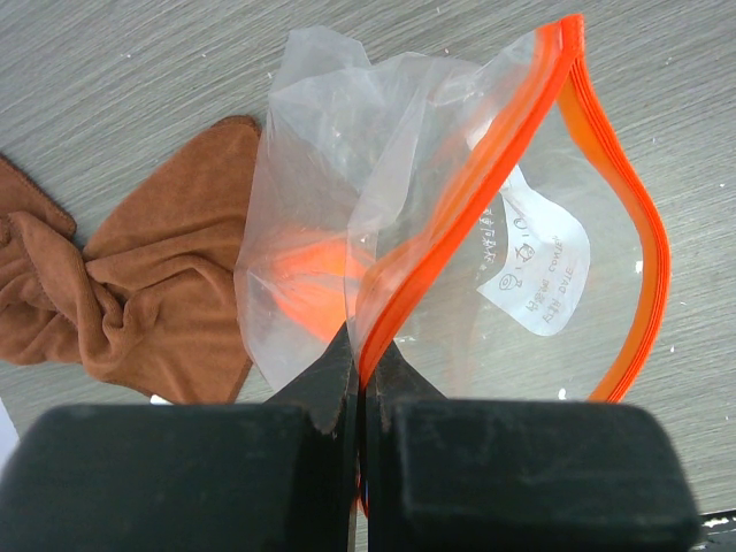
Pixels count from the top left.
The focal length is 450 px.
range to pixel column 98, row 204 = 38.3 cm
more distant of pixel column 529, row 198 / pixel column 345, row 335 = pixel column 529, row 198
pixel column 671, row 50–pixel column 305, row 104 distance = 24.1 cm
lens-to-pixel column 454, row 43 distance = 30.3 cm
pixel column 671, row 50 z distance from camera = 27.8 cm
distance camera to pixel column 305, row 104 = 32.8 cm
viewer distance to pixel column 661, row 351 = 31.2 cm
